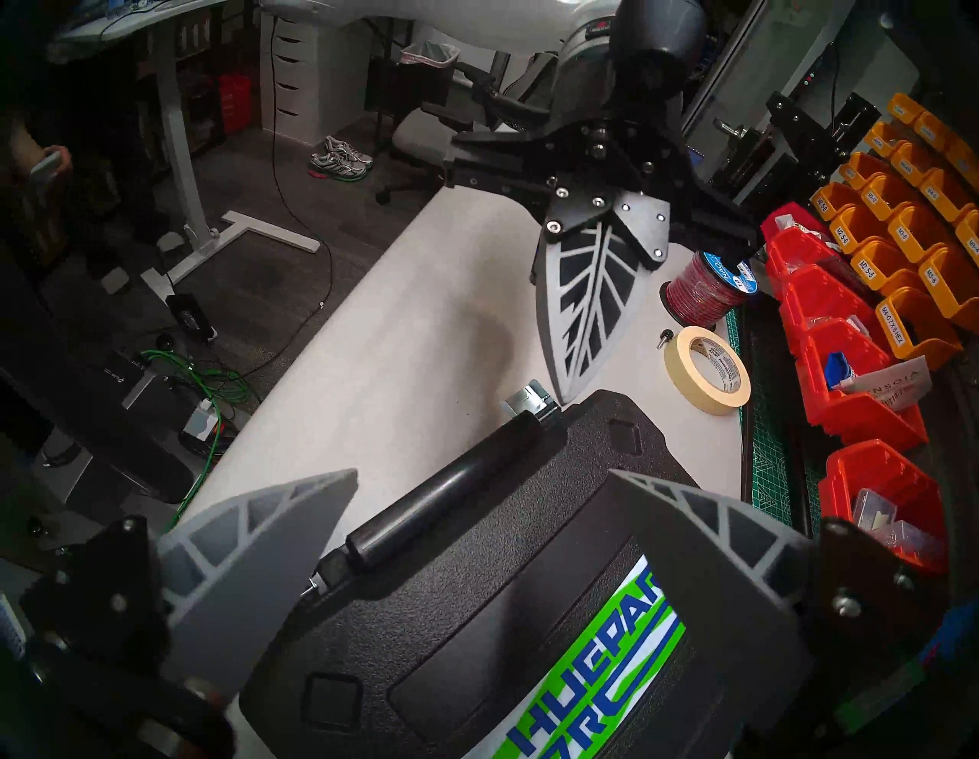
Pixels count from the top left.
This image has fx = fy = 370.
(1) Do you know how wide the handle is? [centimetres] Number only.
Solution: 1.9
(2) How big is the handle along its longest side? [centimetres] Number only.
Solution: 11.5
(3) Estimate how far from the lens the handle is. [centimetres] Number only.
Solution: 17.4
